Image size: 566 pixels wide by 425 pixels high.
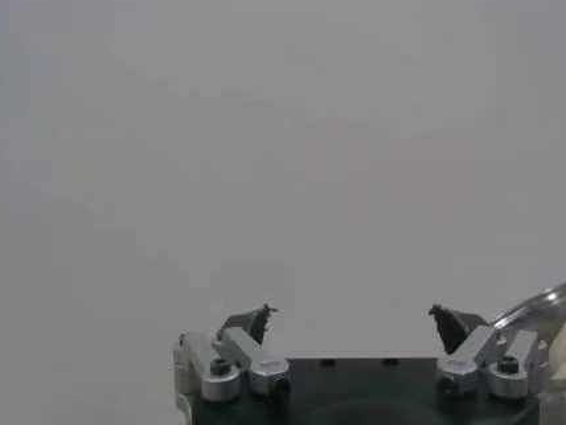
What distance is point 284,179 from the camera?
2.326 ft

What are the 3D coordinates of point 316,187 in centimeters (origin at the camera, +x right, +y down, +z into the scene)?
(5.6, -4.0, 70.8)

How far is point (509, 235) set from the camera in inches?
27.56

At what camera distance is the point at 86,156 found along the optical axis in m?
0.712

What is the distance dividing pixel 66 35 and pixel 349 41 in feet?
1.486

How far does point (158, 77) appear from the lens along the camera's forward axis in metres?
0.722

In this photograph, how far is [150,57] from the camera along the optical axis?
0.724 m

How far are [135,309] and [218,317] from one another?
12.7cm

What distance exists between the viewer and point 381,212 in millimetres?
705

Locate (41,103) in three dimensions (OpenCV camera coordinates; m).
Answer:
(-0.373, -0.168, 0.718)

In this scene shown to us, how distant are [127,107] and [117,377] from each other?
0.418m

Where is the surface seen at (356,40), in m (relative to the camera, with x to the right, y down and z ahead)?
(0.125, -0.290, 0.733)

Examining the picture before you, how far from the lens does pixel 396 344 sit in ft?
2.235

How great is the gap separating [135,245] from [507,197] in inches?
24.14

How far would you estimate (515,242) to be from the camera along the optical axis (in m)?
0.698

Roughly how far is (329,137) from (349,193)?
9.9 centimetres

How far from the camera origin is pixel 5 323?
69.3 centimetres

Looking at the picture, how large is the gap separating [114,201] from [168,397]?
312 mm
